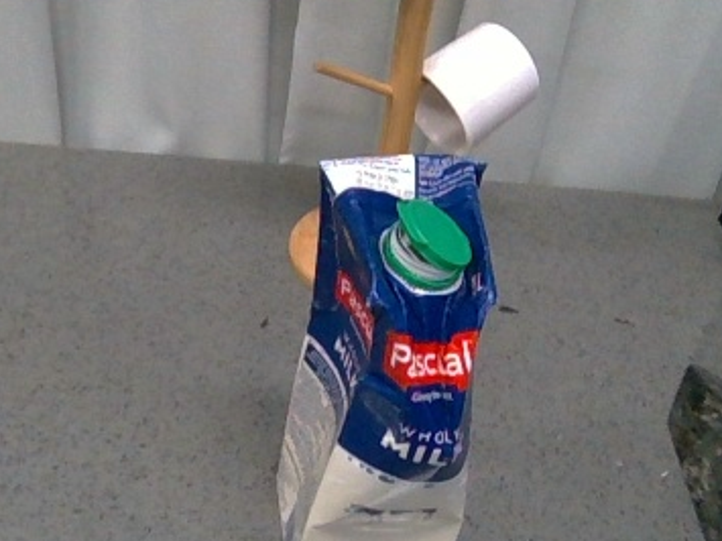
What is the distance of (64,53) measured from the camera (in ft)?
2.189

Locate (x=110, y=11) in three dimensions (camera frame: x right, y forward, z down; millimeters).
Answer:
(-206, 644, -215)

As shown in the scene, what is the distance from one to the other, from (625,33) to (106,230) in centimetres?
44.1

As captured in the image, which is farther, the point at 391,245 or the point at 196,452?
the point at 196,452

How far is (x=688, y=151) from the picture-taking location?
2.434 ft

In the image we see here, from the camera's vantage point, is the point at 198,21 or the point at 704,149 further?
the point at 704,149

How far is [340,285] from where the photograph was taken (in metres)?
0.327

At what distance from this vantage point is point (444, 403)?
0.301m

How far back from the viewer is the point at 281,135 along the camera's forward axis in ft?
2.343

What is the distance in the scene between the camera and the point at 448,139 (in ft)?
1.879

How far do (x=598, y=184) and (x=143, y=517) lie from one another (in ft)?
1.700

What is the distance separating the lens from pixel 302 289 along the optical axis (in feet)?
1.902

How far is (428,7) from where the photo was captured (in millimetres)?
499

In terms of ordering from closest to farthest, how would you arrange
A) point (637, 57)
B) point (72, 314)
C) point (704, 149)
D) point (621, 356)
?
point (72, 314) < point (621, 356) < point (637, 57) < point (704, 149)

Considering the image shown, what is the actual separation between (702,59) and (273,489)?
0.499m

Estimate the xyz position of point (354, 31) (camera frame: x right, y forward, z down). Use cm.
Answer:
(-0.6, 64.1, -18.9)

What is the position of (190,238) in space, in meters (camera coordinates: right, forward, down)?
(-0.131, 0.610, -0.024)

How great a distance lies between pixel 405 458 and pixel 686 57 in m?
0.509

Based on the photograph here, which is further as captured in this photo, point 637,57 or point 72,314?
point 637,57

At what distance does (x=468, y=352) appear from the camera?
0.956 feet

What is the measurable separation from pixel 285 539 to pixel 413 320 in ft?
0.555

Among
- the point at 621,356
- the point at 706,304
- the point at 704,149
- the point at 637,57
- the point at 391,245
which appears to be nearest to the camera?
the point at 391,245

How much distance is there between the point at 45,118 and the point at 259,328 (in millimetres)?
312
